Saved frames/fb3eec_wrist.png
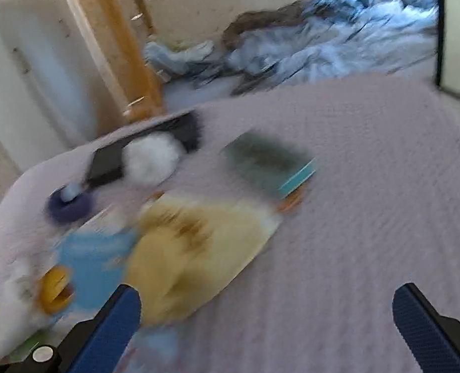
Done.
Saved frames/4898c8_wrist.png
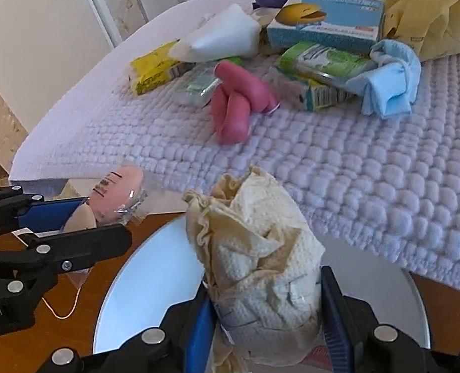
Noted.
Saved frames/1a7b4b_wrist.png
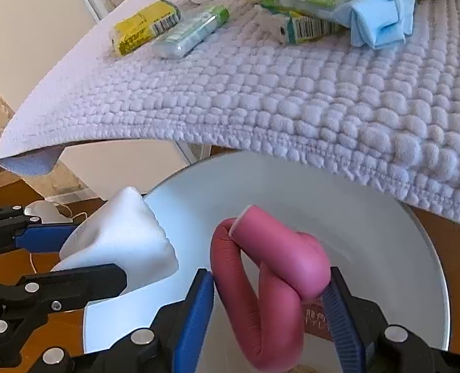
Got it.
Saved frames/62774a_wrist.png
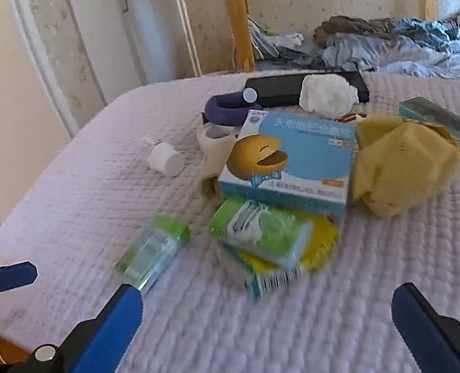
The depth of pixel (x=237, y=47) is one hundred thirteen centimetres.
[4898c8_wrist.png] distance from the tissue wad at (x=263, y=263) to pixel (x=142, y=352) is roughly four centimetres
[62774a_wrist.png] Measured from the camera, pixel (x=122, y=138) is forty-one centimetres away.
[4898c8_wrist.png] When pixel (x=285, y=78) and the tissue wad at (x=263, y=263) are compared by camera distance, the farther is pixel (x=285, y=78).
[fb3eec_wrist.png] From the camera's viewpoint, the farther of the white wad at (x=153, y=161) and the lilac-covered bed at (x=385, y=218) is the white wad.
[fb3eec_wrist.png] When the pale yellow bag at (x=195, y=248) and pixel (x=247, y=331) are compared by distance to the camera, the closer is the pale yellow bag at (x=195, y=248).
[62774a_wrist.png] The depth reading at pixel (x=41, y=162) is eighty-one centimetres.
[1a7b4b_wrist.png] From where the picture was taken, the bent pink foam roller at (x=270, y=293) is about ten centimetres away.
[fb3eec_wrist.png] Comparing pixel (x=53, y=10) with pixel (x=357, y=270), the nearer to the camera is pixel (x=357, y=270).
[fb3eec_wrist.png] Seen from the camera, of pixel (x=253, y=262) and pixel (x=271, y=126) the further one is pixel (x=271, y=126).
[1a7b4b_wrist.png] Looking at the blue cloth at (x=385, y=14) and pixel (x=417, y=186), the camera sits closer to pixel (x=417, y=186).
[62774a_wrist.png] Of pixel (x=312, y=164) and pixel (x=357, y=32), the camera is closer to pixel (x=312, y=164).
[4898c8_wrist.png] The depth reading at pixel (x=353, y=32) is twenty-one centimetres.
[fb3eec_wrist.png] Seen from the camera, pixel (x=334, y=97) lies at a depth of thirty-five centimetres.
